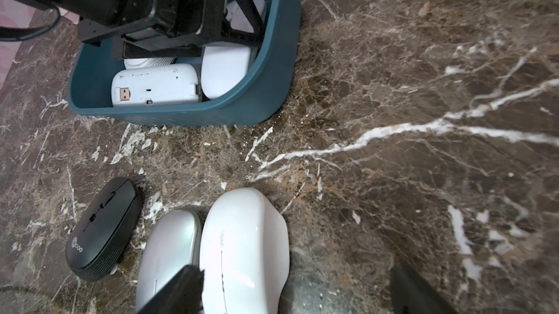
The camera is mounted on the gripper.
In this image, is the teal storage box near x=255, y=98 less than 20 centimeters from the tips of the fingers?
yep
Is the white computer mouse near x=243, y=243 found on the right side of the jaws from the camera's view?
nope
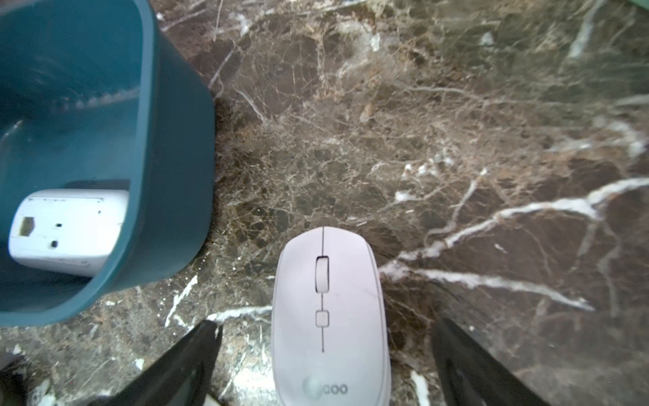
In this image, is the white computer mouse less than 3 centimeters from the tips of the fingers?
yep
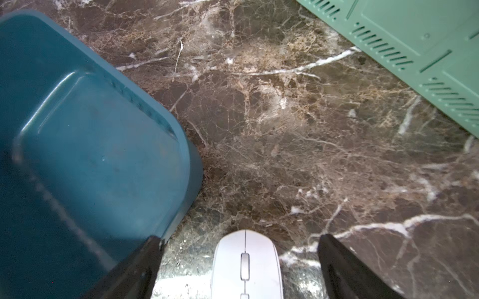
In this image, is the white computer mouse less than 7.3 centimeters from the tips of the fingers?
yep
